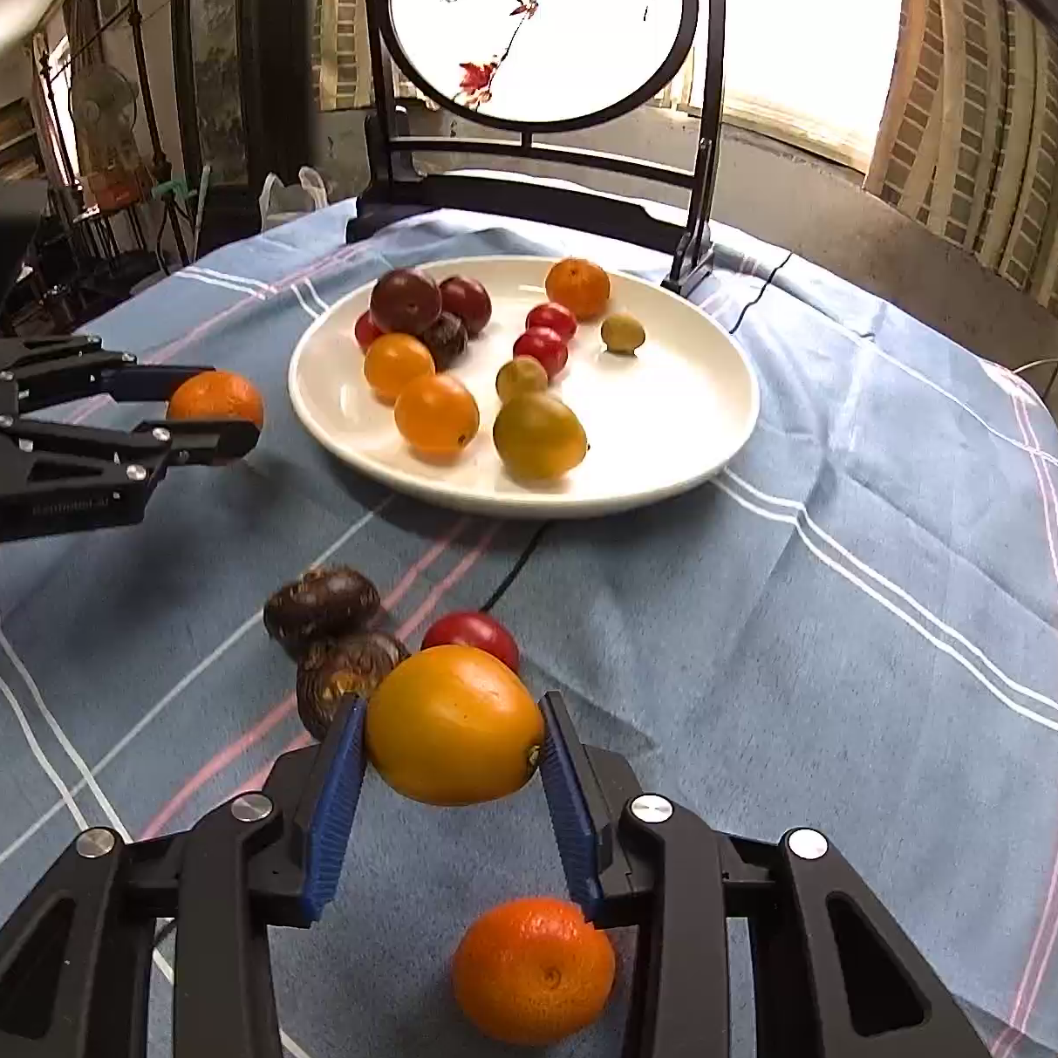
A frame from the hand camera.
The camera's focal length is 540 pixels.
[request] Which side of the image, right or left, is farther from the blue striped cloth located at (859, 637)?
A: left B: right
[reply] A: left
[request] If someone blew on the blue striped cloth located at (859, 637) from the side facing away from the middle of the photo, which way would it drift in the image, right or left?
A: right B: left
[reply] B: left
